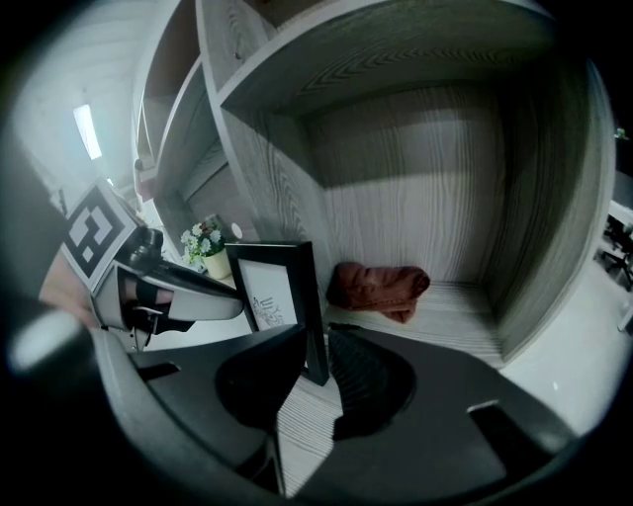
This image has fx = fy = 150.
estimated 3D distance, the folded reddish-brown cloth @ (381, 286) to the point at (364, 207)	11.6 centimeters
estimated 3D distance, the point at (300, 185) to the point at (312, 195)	2.5 centimeters
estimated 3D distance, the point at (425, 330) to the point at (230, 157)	27.1 centimeters
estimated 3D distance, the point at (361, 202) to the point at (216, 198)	40.0 centimeters
